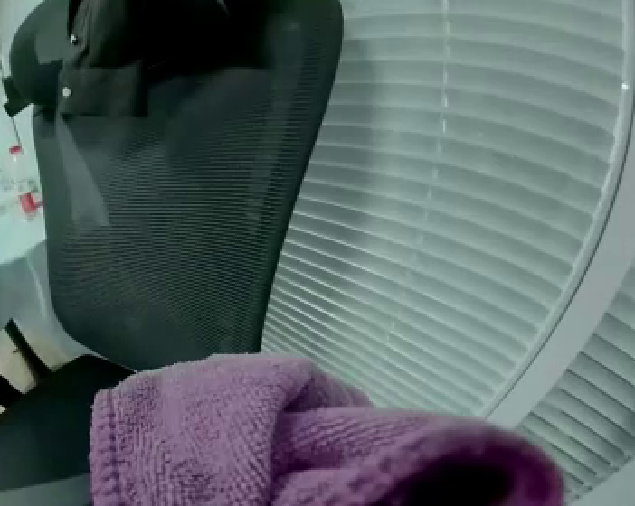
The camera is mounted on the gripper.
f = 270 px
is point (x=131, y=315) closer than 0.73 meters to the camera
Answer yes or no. yes
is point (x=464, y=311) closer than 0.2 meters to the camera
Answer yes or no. no
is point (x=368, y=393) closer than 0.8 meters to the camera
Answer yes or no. yes
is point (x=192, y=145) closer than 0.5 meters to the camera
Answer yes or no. yes
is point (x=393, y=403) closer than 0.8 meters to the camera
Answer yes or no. yes
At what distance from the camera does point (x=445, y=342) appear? about 0.322 meters
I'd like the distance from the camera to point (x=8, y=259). about 0.317 meters
